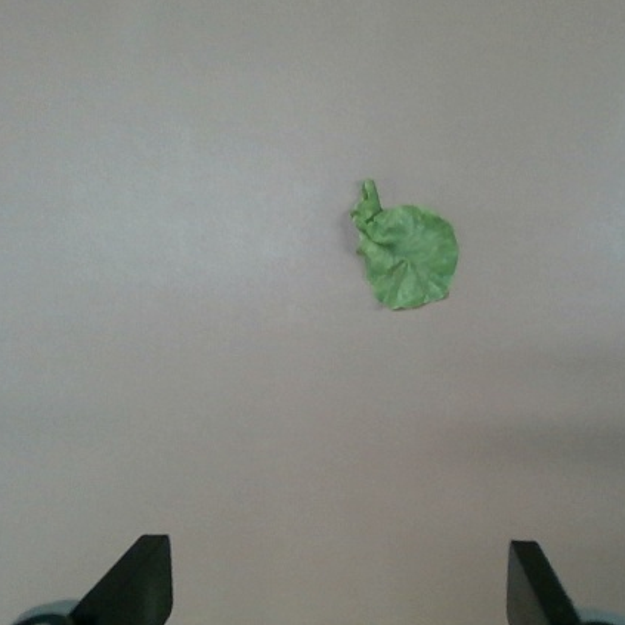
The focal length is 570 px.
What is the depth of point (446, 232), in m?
0.597
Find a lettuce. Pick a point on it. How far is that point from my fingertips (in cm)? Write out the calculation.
Where the fingertips would meet: pixel (341, 568), depth ≈ 16.4 cm
Lettuce: pixel (405, 253), depth ≈ 59.6 cm
Forward = object depth - fingertip depth = 59.6 - 16.4 = 43.2 cm
Right of the fingertips ≈ 4.0 cm
Down from the fingertips ≈ -16.5 cm
Total distance = sqrt(forward^2 + right^2 + down^2) = sqrt(43.2^2 + 4.0^2 + (-16.5)^2) = 46.4 cm
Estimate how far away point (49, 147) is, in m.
0.611
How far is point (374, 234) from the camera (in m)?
0.588
